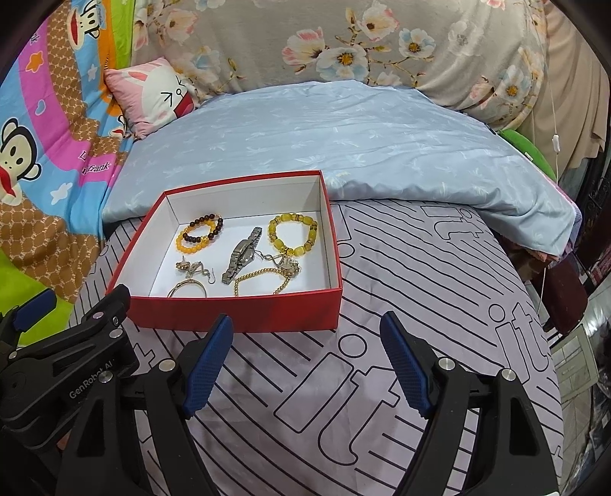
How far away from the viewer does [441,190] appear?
1.060ft

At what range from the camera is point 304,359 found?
0.195 m

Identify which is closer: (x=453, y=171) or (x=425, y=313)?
(x=425, y=313)

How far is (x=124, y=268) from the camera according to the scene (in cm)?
20.2

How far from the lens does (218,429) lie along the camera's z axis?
15.2 cm

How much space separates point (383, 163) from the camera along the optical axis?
36.2 cm

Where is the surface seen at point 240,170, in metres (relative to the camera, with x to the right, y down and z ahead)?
(-0.110, -0.143, 0.364)

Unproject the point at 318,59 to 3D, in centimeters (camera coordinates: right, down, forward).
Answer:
(4.9, -82.3, 73.0)

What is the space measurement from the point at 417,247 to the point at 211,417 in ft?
0.963

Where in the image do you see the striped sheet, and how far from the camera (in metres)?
(420, 286), 0.237 metres

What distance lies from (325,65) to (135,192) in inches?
35.19

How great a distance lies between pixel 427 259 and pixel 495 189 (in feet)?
0.793

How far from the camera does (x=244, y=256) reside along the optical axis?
27.5cm

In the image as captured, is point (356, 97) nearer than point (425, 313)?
No

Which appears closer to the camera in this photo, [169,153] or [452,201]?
[452,201]

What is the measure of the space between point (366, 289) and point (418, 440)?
6.38 inches

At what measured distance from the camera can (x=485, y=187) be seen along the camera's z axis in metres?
0.325

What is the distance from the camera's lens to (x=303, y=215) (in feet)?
1.066
